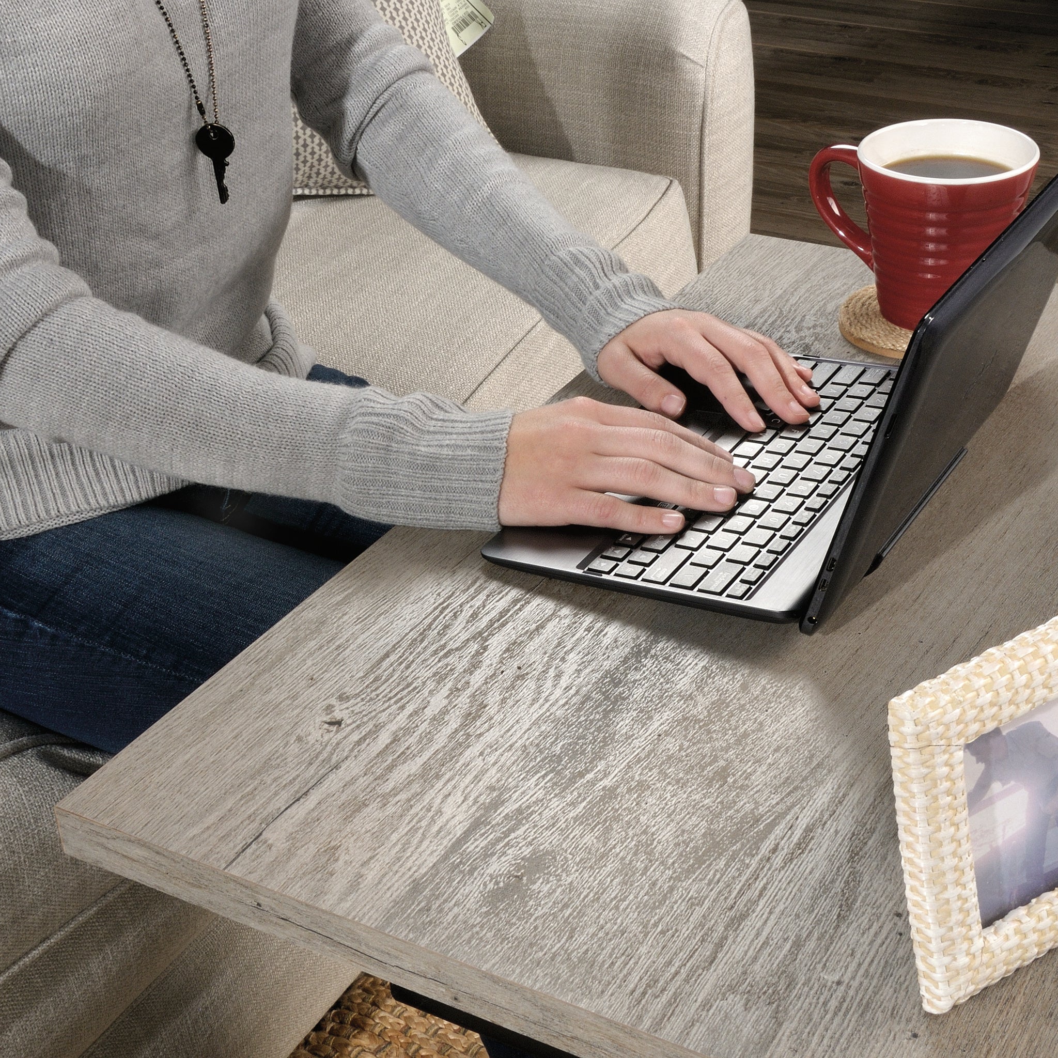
### What does the ribbed sweater cuff @ column 422, row 460 measure across, in cm? Round it. Just the number.
7

### What does the red coffee mug @ column 924, row 206 measure across, in cm? Round it. Just the number.
10

### How far off is the laptop keyboard @ column 774, row 499 from the woven round coaster @ column 871, row 325, in cm? Round it. Just the number.
21

### From the image, estimate how long the black key pendant @ column 216, row 151 really is. I need it in cm. Round it. Just the number.
5

### Which one is more in the foreground, the laptop keyboard @ column 774, row 499 or the woven round coaster @ column 871, row 325?
laptop keyboard

